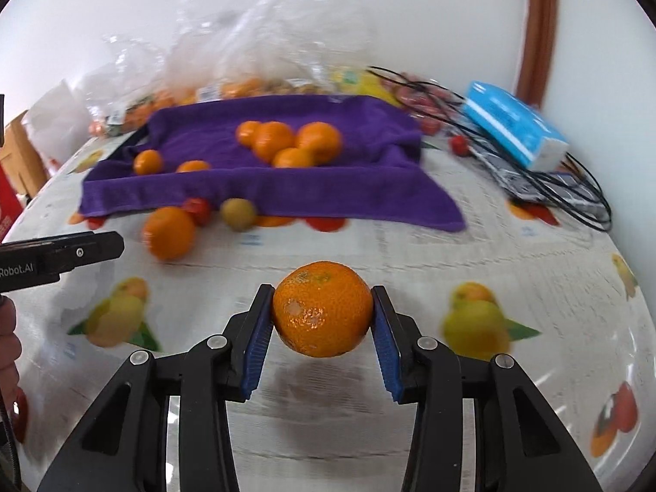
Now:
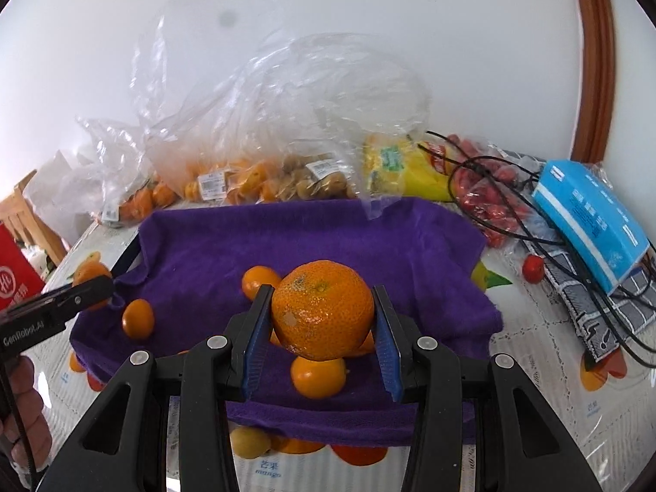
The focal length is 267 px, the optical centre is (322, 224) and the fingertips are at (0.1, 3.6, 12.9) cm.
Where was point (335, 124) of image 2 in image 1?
[311, 49]
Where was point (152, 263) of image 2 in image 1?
[159, 139]
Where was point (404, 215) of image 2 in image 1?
[359, 104]
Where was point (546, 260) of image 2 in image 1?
[470, 140]
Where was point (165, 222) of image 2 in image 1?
[169, 115]
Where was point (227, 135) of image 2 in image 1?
[230, 52]
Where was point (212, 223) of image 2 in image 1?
[210, 113]
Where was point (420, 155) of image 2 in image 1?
[373, 78]
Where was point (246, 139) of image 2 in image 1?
[243, 57]
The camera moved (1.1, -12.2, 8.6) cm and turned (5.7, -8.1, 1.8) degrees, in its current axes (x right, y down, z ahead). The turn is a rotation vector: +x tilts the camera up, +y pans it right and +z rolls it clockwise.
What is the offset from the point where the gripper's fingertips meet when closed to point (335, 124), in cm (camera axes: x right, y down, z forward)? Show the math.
Same point in image 1: (311, 49)
Lens distortion: too large to triangulate
Depth ≈ 26.1 cm
Right of the camera ≈ 1.4 cm
Down from the camera ≈ -10.3 cm
Offset = (right, down, depth) - fingertips = (1.4, -10.3, 26.1) - (0.1, 3.6, 12.9) = (1.3, -13.9, 13.2) cm
Between the fingers? no
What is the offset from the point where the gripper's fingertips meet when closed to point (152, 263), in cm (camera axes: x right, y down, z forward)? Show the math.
Same point in image 1: (159, 139)
Lens distortion: too large to triangulate
Depth ≈ 25.8 cm
Right of the camera ≈ -19.4 cm
Down from the camera ≈ 4.5 cm
Offset = (right, down, depth) - fingertips = (-19.4, 4.5, 25.8) - (0.1, 3.6, 12.9) = (-19.5, 0.9, 12.9) cm
Between the fingers? no
